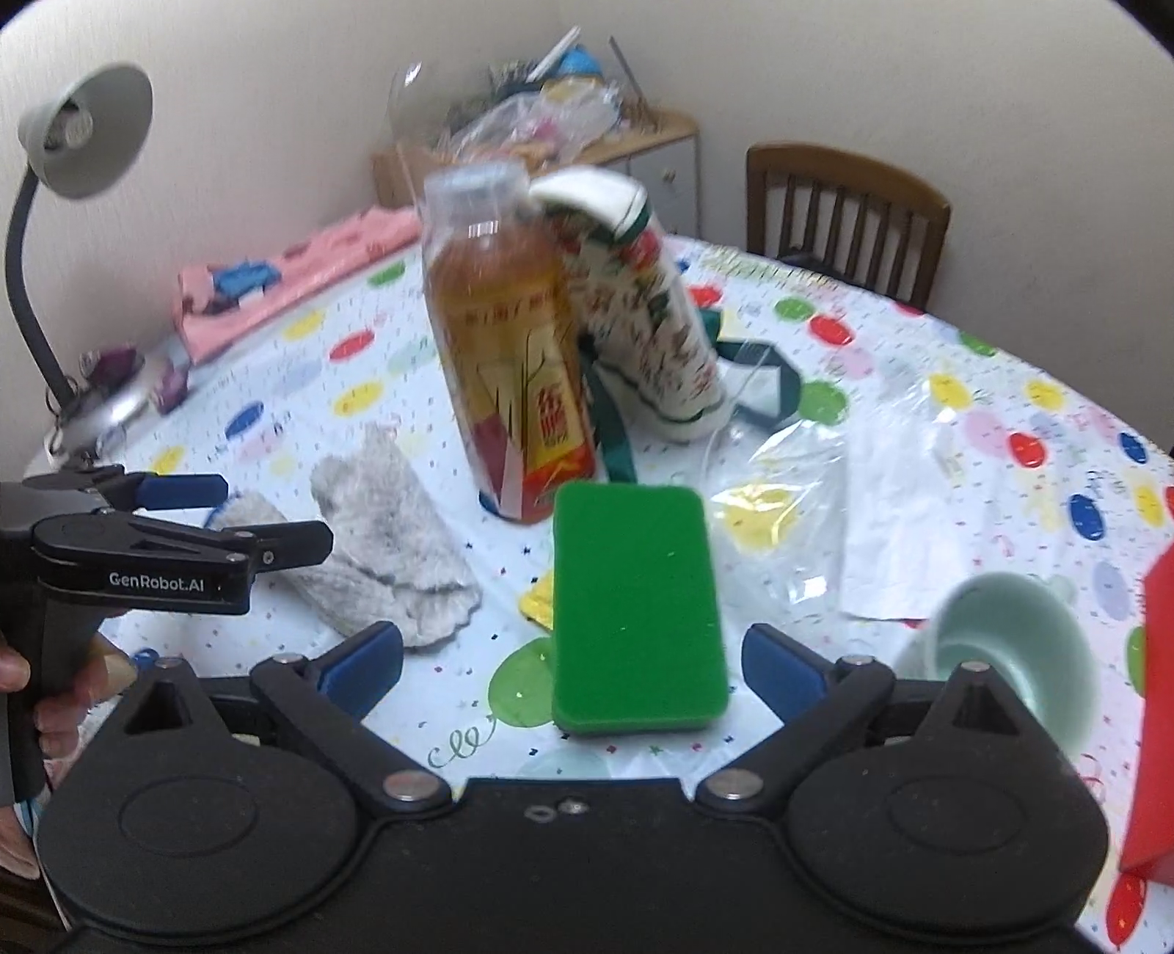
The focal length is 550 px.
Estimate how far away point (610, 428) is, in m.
0.318
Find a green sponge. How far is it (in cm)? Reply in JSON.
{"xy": [637, 627], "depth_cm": 20.7}
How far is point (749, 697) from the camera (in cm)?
21.7
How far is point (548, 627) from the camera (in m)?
0.245
